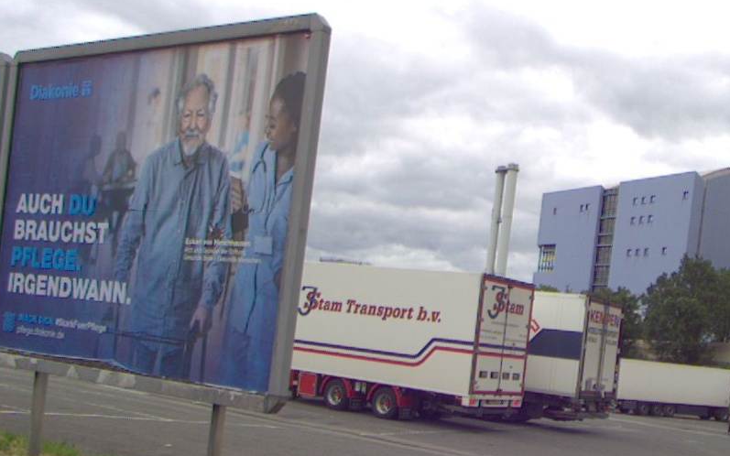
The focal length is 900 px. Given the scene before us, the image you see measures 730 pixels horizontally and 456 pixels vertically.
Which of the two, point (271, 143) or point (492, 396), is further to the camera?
point (492, 396)

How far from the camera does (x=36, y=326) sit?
839 centimetres

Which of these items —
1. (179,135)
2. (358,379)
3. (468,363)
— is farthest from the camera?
(358,379)

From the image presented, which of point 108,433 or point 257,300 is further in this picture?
point 108,433

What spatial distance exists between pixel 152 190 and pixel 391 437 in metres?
14.0

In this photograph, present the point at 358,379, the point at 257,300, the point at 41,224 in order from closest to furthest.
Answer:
the point at 257,300 < the point at 41,224 < the point at 358,379

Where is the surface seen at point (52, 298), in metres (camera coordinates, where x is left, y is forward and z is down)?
(2.68, 8.30, 0.62)

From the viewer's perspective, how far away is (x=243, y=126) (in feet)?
23.4

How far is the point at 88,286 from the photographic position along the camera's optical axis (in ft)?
26.3

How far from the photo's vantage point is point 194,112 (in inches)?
296

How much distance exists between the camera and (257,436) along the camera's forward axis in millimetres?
15816

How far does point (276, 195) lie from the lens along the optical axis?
6801 millimetres

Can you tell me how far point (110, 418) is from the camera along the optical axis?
15.5 m

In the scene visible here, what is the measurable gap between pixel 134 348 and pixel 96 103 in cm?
210

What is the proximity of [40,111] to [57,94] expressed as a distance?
9.6 inches

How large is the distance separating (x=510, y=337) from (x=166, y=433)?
472 inches

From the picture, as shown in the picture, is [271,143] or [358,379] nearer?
[271,143]

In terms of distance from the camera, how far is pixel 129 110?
26.5 feet

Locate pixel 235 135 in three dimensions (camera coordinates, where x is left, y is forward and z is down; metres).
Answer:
(0.94, 7.19, -0.65)

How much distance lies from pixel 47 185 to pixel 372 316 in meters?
16.9

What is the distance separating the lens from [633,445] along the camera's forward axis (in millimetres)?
24026

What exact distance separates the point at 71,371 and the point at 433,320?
53.5 feet

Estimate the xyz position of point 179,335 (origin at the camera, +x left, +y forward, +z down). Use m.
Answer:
(1.41, 7.20, 0.82)
